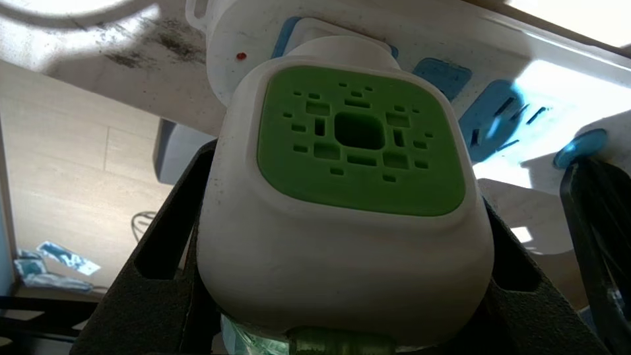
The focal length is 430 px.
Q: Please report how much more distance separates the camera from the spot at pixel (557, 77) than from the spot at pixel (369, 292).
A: Roughly 7.9 cm.
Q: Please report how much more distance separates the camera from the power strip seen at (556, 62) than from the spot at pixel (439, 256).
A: Roughly 7.4 cm.
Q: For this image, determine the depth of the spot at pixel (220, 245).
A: Roughly 7.4 cm.
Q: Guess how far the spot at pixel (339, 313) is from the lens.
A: Roughly 7.3 cm.
